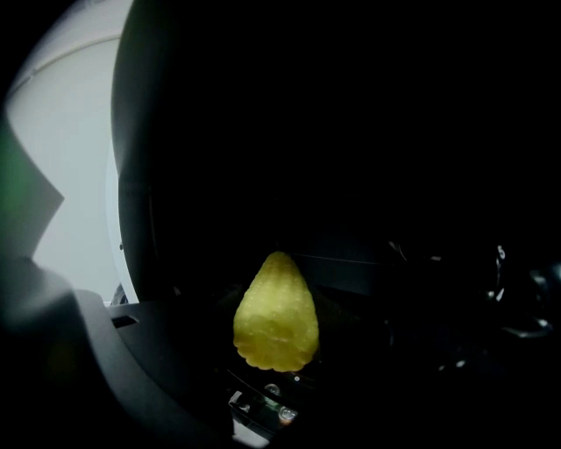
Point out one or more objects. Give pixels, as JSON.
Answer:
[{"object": "corn", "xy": [276, 313]}]

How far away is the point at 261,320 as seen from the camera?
0.06 meters

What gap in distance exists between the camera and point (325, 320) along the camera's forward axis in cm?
7.0
